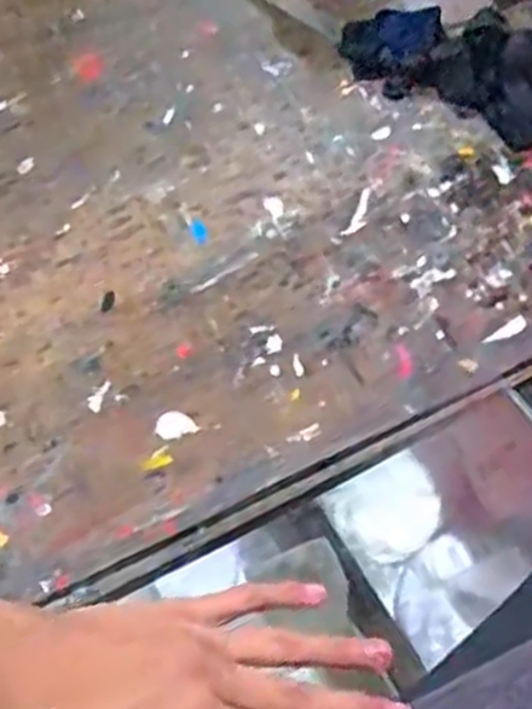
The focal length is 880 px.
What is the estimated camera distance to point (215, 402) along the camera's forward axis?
0.534 metres

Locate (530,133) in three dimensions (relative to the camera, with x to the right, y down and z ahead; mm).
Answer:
(199, -166, 650)

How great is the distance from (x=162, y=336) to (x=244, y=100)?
0.233 m

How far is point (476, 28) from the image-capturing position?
0.673 meters

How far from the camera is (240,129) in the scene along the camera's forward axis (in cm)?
66.5

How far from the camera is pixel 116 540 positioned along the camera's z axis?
0.483 metres

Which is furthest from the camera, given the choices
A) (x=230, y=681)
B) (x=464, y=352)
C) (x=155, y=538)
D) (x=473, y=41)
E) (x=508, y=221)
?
(x=473, y=41)

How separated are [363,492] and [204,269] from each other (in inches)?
23.42

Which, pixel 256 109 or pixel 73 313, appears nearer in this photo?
pixel 73 313

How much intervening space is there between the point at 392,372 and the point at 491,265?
111mm

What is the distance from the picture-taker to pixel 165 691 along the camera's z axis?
1.304 feet

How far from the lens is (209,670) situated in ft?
1.319

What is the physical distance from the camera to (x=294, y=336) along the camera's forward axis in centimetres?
55.4

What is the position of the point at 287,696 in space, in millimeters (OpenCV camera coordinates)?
(9, 152, 403)

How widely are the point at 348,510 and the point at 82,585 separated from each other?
0.670 metres

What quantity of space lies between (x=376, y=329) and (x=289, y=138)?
0.612 feet

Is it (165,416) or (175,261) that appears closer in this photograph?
(165,416)

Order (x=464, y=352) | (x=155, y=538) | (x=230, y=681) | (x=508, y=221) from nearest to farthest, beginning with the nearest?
1. (x=230, y=681)
2. (x=155, y=538)
3. (x=464, y=352)
4. (x=508, y=221)

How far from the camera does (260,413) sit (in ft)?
1.725

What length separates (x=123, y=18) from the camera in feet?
2.488

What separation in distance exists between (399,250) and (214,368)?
0.502 ft

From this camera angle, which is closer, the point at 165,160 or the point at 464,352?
the point at 464,352

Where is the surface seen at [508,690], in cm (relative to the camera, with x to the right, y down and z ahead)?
(11.3, 15.5, 41.9)
